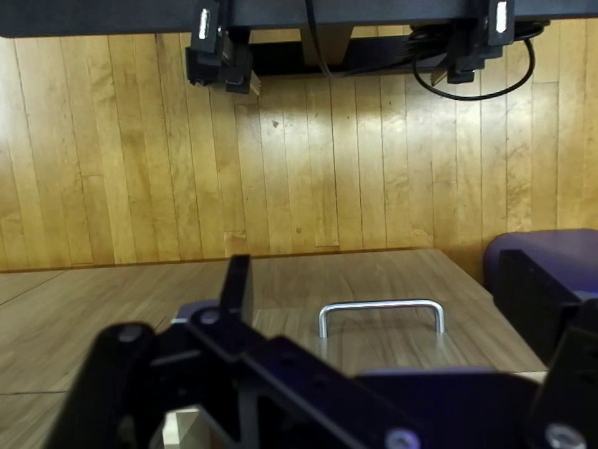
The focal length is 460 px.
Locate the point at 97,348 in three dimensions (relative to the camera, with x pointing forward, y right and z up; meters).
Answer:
(0.103, -0.046, -0.028)

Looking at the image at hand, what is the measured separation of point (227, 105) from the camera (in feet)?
3.546

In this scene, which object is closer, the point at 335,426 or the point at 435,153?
the point at 335,426

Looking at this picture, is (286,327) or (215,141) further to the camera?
(215,141)

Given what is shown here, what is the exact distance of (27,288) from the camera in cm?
94.5

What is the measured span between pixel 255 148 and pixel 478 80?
1.777ft

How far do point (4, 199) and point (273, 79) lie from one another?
734mm

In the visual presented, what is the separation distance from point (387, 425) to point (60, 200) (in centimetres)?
121.3

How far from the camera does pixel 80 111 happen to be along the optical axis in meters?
1.089

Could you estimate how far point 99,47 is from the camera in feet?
3.499

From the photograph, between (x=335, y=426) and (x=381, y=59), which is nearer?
(x=335, y=426)

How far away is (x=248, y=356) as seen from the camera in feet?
0.307

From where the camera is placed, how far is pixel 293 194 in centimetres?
111.2

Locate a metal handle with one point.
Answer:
(381, 305)

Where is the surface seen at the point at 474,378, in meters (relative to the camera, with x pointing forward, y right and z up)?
(0.098, 0.037, -0.033)

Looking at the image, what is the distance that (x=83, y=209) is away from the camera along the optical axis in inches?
44.10

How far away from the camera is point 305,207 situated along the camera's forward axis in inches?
43.96

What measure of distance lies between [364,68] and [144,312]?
66.1 cm
